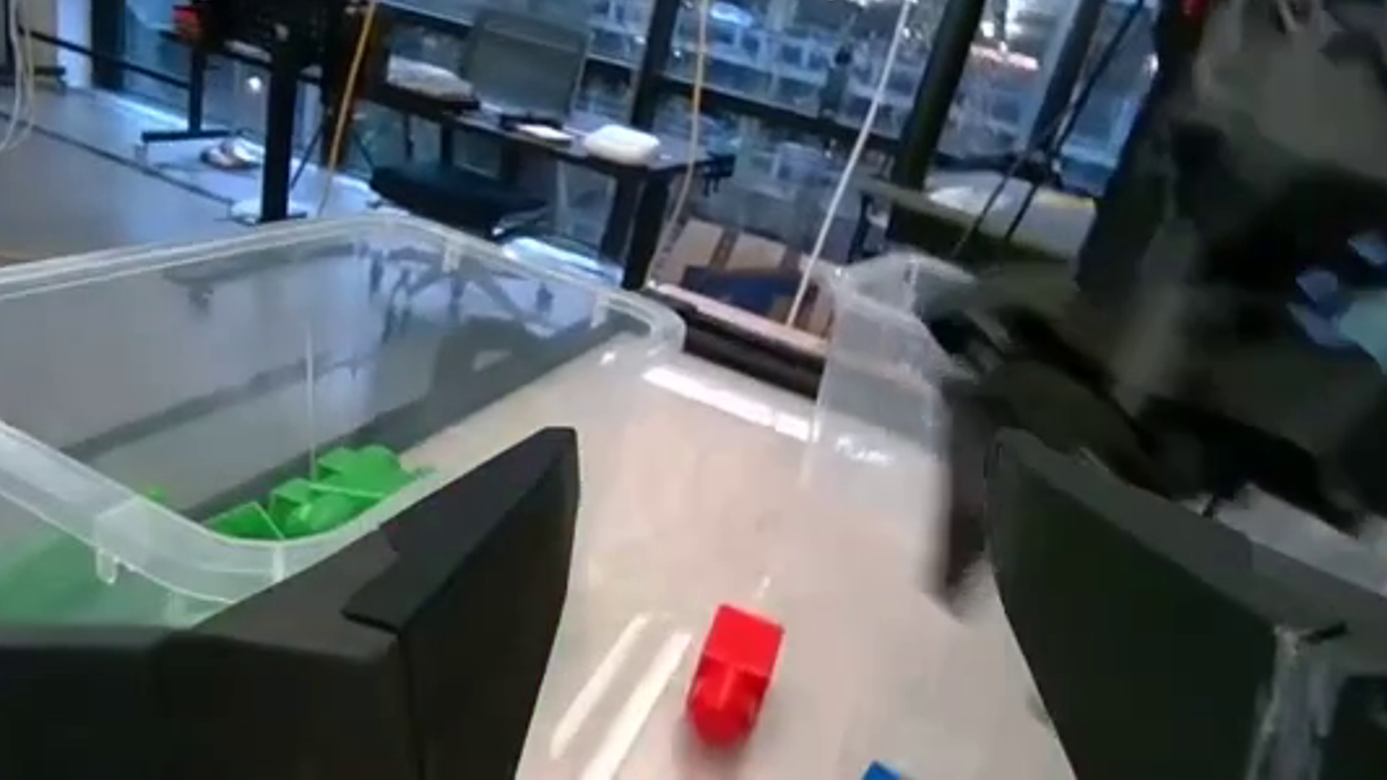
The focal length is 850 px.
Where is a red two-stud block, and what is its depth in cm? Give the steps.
Location: (742, 638)
Edge pixels: (699, 668), (765, 690)
Size in pixels = √((765 - 699)² + (690 - 668)²) = 70 px
Actual size ≈ 3.0 cm
Depth = focal length · actual size / size in pixels = 850 · 3.0 / 70 = 36.4 cm
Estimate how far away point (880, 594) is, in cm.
48.4
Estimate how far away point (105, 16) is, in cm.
373.9
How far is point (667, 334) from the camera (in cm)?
37.0
